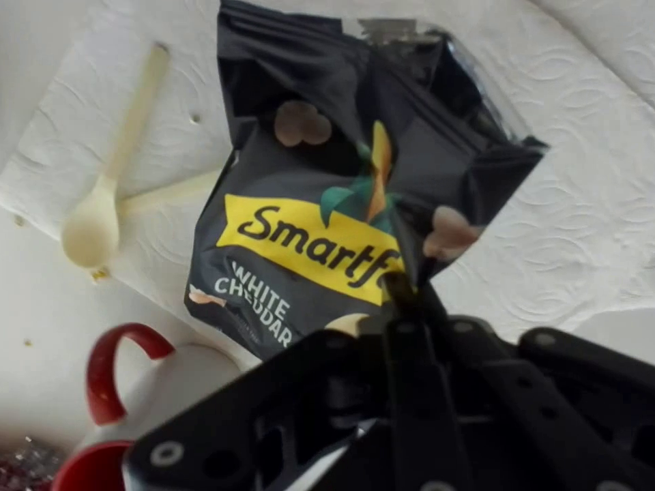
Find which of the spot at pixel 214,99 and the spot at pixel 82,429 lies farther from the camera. The spot at pixel 82,429
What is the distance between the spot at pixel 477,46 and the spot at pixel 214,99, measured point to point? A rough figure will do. 6in
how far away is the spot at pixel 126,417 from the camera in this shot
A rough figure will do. 10in
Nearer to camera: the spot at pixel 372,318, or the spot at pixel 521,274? The spot at pixel 372,318
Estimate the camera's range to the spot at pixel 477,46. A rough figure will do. 11in
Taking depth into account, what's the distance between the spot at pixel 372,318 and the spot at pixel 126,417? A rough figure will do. 7in
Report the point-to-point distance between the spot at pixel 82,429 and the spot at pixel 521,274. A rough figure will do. 13in
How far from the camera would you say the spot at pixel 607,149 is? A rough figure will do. 12in
